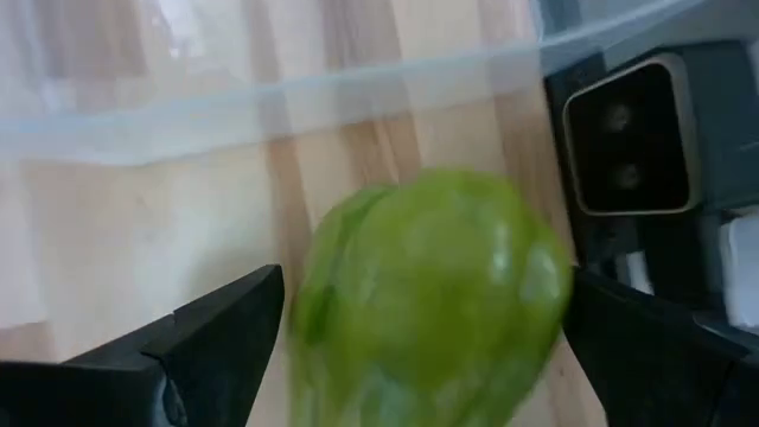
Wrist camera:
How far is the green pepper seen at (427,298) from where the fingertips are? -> 2.5 cm
